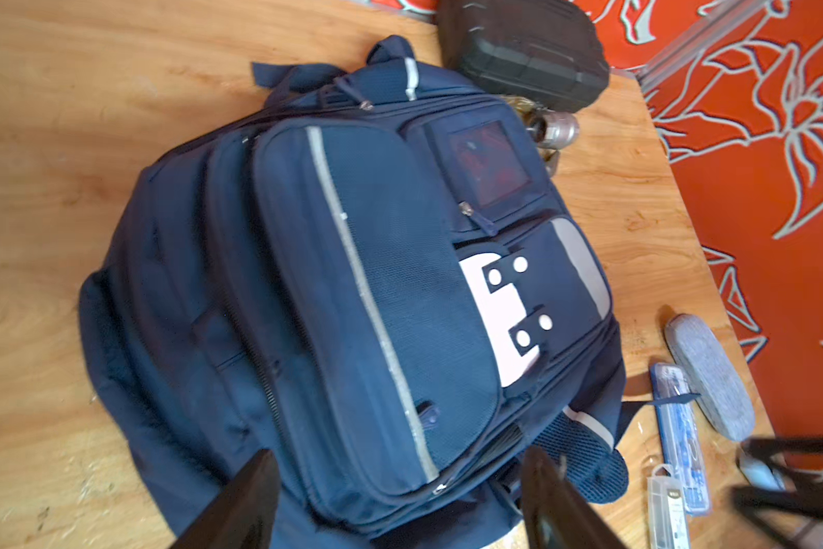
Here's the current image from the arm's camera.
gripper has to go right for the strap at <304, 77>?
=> no
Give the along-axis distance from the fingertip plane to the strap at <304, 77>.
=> 31.9 cm
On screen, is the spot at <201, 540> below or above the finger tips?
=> below
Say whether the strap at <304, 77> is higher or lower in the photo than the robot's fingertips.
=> higher
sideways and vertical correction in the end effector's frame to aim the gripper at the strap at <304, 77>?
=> 8.5 cm left and 9.0 cm up
